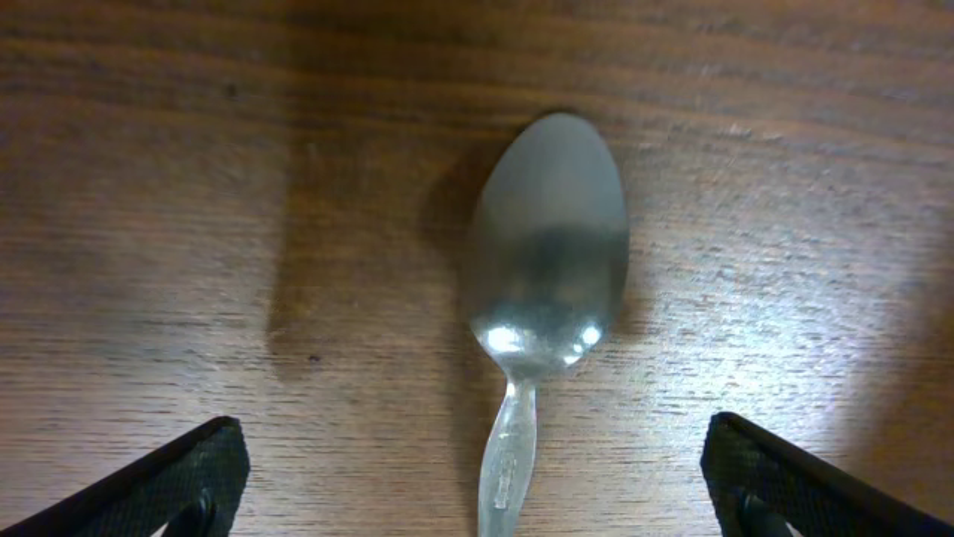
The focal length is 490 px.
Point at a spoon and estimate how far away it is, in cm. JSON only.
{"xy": [547, 255], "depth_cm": 8.1}
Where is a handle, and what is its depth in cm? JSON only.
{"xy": [509, 454], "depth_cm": 10.6}
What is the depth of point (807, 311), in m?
0.105
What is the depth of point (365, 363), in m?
0.106
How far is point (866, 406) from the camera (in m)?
0.120
